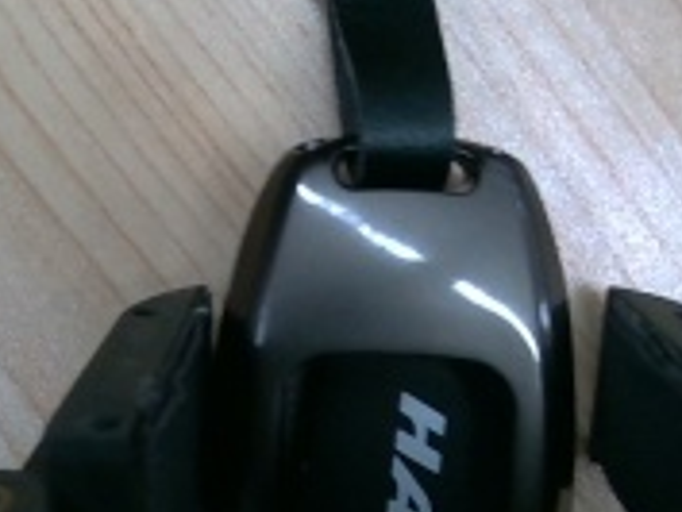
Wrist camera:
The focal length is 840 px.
Prompt: the depth at the glossy dark car key fob at (391,479)?
Response: Roughly 7.9 cm

Prompt: Need depth of pixel (275,67) from the camera.
Response: Roughly 10.8 cm

Prompt: Between pixel (456,440) and pixel (275,67), how far is it?
Response: Roughly 5.5 cm

Prompt: What's the depth to pixel (660,452)?
Response: Roughly 7.8 cm

